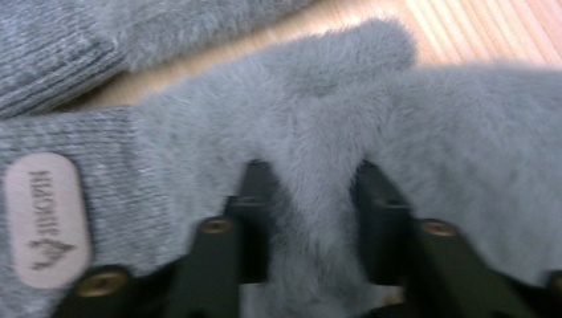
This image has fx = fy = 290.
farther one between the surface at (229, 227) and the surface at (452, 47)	The surface at (452, 47).
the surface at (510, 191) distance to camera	3 inches.
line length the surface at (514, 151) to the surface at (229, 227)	4 inches.
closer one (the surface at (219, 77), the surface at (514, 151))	The surface at (514, 151).
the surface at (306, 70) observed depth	4 inches.
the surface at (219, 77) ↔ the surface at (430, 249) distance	4 inches.
